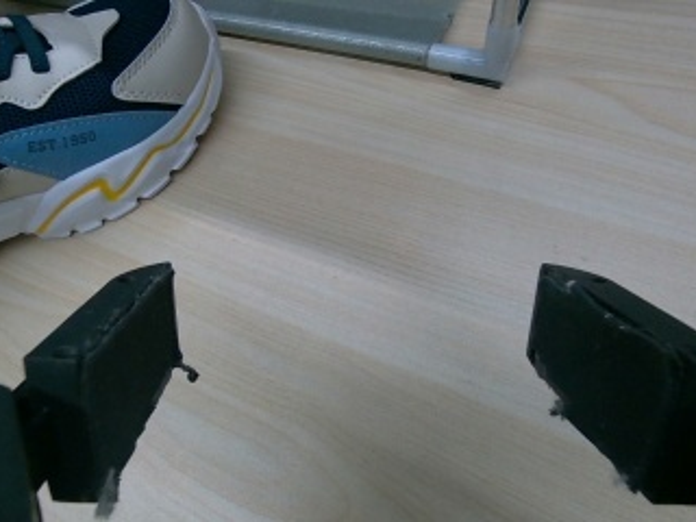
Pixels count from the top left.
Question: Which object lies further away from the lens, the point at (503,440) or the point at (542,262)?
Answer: The point at (542,262).

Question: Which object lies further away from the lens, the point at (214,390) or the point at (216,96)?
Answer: The point at (216,96).

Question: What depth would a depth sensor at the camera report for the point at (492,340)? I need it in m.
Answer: 0.165 metres.

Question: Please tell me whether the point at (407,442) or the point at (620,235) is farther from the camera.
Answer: The point at (620,235).

